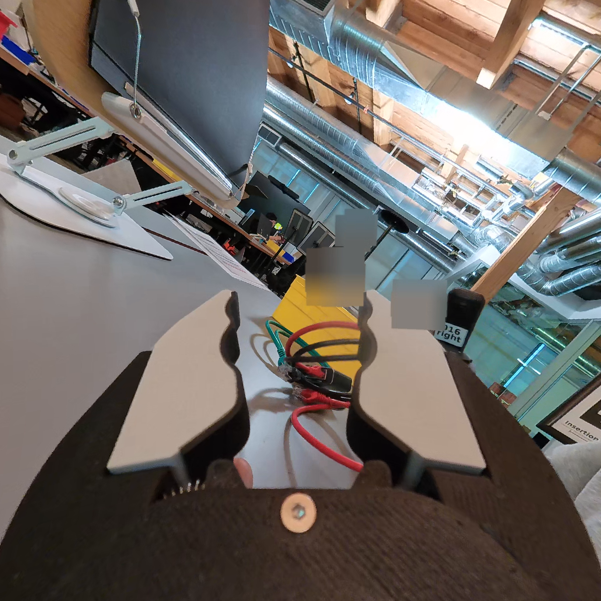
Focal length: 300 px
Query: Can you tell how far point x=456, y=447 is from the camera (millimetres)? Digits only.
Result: 62
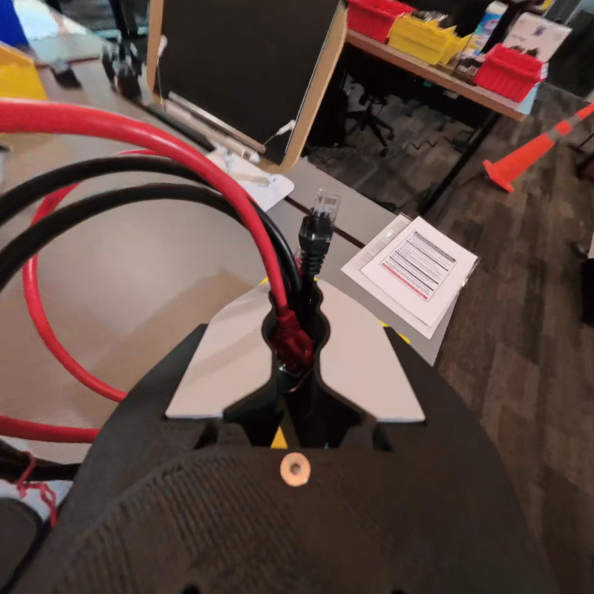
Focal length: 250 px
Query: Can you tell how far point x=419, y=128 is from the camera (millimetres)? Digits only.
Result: 2744
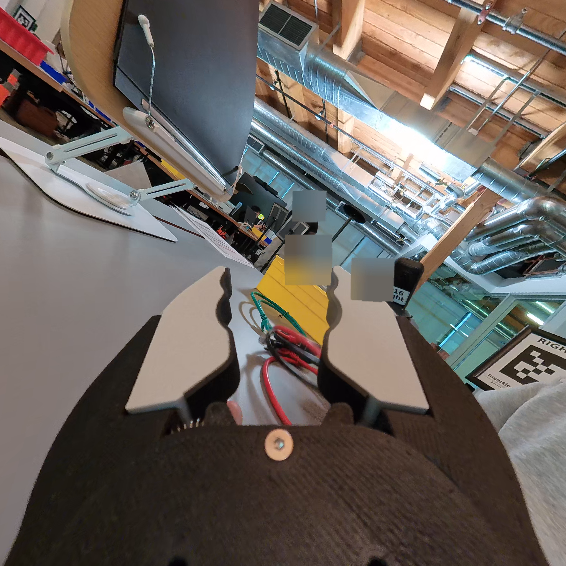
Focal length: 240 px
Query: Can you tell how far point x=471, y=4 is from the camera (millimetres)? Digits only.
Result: 1578
